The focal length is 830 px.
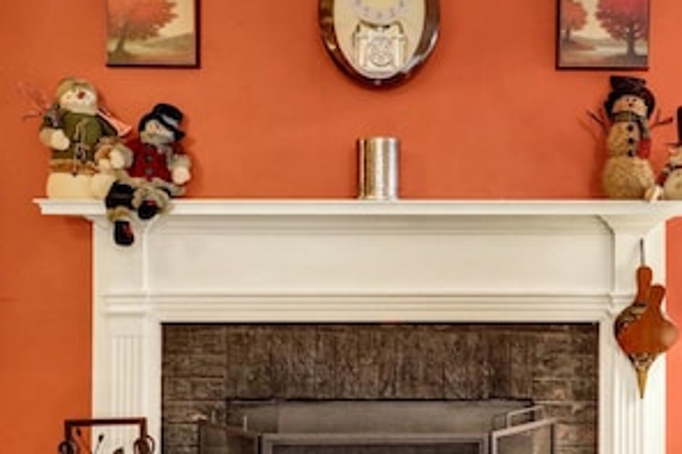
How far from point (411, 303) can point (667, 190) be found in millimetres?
828

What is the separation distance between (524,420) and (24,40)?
74.3 inches

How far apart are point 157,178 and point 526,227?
1089mm

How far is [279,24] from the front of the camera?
257 cm

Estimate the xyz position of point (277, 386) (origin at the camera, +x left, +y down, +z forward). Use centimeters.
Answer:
(19, 48, 252)

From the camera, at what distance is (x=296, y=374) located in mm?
2510

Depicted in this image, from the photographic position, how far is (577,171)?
2.47 meters

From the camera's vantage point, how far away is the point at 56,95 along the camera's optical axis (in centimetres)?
257

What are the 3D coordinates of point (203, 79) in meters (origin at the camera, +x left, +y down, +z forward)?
(0.41, -0.45, 2.59)

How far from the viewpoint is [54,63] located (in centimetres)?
263

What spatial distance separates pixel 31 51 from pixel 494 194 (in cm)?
147

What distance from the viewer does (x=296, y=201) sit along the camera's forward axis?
7.79 feet

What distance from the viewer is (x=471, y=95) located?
2.52 meters

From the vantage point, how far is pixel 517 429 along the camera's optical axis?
2.29 m

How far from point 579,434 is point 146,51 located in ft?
5.74

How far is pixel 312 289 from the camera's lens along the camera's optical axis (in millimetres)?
2471

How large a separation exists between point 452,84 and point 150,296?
1.11 metres

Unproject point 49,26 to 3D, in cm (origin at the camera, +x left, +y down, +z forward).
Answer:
(87, -60, 263)
